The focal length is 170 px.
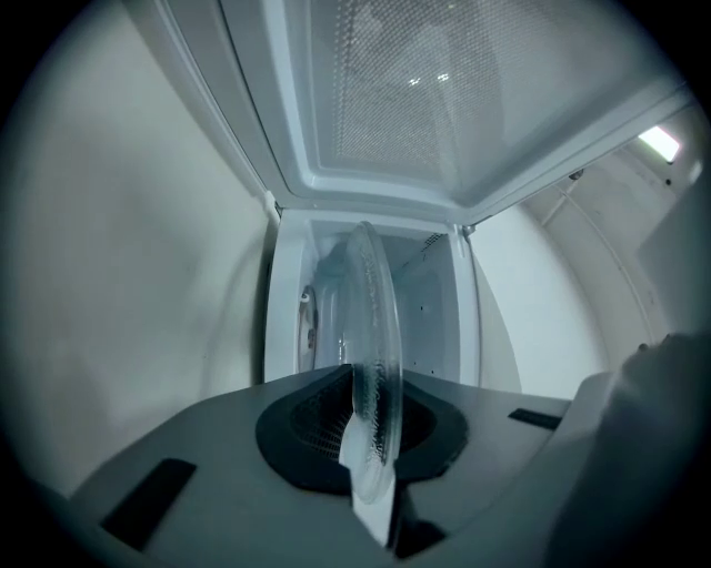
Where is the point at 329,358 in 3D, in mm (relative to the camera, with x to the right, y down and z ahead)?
(-62, 182, 379)

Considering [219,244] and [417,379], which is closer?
[417,379]

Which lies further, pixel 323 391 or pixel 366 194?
pixel 366 194

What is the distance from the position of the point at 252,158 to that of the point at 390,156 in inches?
4.04

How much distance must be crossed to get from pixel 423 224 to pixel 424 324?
162 millimetres

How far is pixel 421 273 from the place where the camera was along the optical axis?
0.28 meters

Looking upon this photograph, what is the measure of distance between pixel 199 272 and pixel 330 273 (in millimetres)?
318

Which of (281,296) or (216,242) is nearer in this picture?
(216,242)

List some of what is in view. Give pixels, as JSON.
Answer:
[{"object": "plate", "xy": [376, 332]}]

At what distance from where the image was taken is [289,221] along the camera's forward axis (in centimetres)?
16.9

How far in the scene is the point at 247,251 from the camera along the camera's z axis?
14.1 centimetres

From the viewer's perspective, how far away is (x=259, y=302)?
0.17m

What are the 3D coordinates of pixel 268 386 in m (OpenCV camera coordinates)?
(-0.043, 0.052, 0.071)

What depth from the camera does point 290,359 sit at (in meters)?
0.15

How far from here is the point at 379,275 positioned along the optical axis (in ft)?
0.28

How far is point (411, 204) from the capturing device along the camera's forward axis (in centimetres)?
16.1

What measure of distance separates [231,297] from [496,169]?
0.786 feet

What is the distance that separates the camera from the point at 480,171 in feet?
0.34
